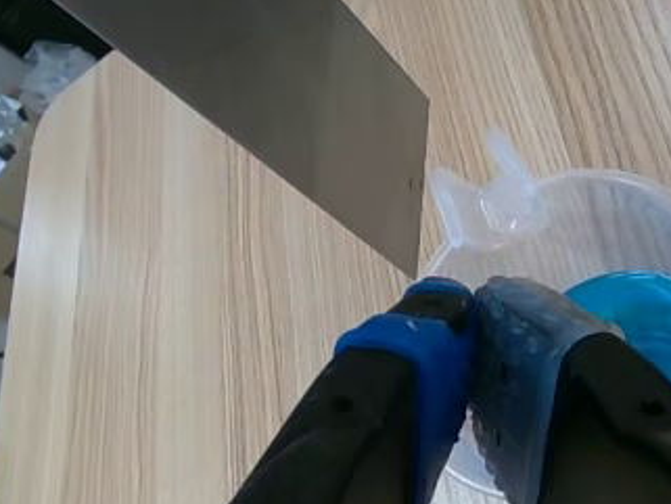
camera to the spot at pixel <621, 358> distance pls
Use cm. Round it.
Estimated at 10cm.
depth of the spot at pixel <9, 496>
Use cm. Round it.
Roughly 49cm.
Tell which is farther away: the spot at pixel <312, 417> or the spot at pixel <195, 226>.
The spot at pixel <195, 226>, it's more distant.
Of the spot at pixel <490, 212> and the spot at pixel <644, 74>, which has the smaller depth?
The spot at pixel <490, 212> sits closer.
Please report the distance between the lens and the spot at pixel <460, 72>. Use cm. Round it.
The camera is 41cm from the spot at pixel <460, 72>.
